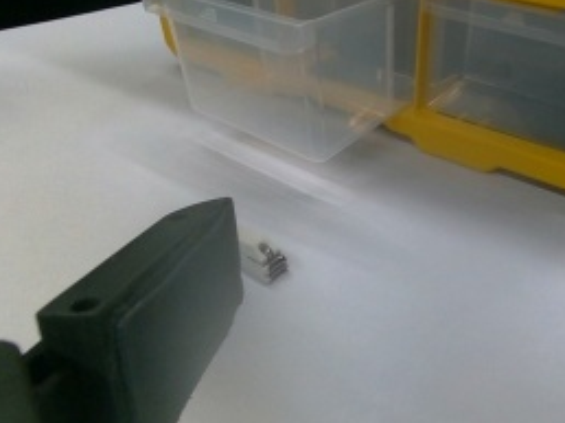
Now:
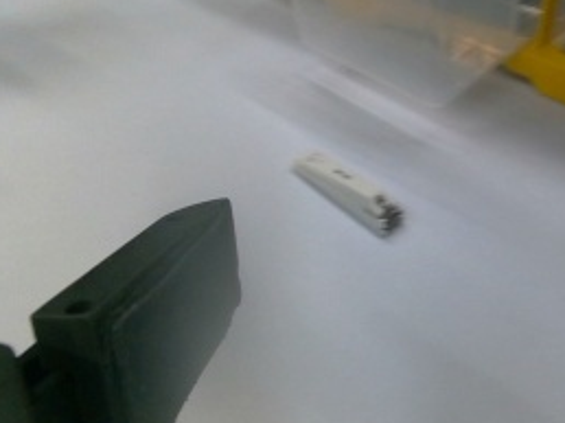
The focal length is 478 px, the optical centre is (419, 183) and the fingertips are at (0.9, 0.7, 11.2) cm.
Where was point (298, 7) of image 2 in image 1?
[188, 76]
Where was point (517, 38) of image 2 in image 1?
[395, 101]
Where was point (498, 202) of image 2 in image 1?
[380, 245]
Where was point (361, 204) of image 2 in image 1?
[244, 252]
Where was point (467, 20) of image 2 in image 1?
[345, 84]
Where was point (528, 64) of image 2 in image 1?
[407, 124]
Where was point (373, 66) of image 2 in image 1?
[260, 127]
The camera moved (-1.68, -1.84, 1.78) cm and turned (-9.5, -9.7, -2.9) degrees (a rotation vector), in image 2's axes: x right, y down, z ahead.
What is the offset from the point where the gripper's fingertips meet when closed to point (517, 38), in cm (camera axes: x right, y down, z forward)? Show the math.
Match in image 1: (395, 101)
Lens distortion: small
Corrected for the turn = (395, 101) rotated by (9.5, 9.7, 2.9) degrees = (484, 16)
Shift in x = 484 - 517 = -33 px
Pixels from centre = 484 - 419 = 65 px
Depth = (focal length * move right - pixels from centre * move ahead) / shift = (478 * (-1.68) - 65 * 1.78) / (-33) = (-803.04 - 115.7) / (-33) = -918.74 / (-33) = 27.8 cm
Right of the camera = (x - centre x) * depth / focal length = (517 - 419) * 27.8 / 478 = 5.7 cm
Down from the camera = (y - centre y) * depth / focal length = (38 - 183) * 27.8 / 478 = -8.4 cm
Offset = (right, down, depth) - fingertips = (5.7, -8.4, 27.8) - (0.9, 0.7, 11.2) = (4.8, -9.1, 16.6) cm
Between the fingers? no
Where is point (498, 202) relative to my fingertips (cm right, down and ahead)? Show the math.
Match in image 1: (380, 245)
Lens distortion: small
Corrected for the turn = (380, 245) rotated by (9.5, 9.7, 2.9) degrees = (460, 165)
Shift in x = 460 - 498 = -38 px
Pixels from centre = 460 - 419 = 41 px
Depth = (focal length * move right - pixels from centre * move ahead) / shift = (478 * (-1.68) - 41 * 1.78) / (-38) = (-803.04 - 72.98) / (-38) = -876.02 / (-38) = 23.1 cm
Right of the camera = (x - centre x) * depth / focal length = (498 - 419) * 23.1 / 478 = 3.8 cm
Down from the camera = (y - centre y) * depth / focal length = (202 - 183) * 23.1 / 478 = 0.9 cm
Offset = (right, down, depth) - fingertips = (3.8, 0.9, 23.1) - (0.9, 0.7, 11.2) = (2.9, 0.2, 11.9) cm
Between the fingers? no
